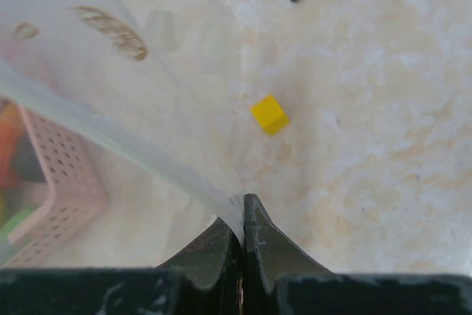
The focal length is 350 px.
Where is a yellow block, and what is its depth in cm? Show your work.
Pixel: (271, 117)
Edges: (260, 101), (279, 129)
Span in the image = sqrt((279 - 260)**2 + (129 - 101)**2) = 34 px
True span ~ 3.2 cm
Depth = focal length * true span / span in the image = 350 * 3.2 / 34 = 32.9 cm
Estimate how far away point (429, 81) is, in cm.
30.8
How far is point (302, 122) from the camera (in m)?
0.337
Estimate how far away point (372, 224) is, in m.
0.295
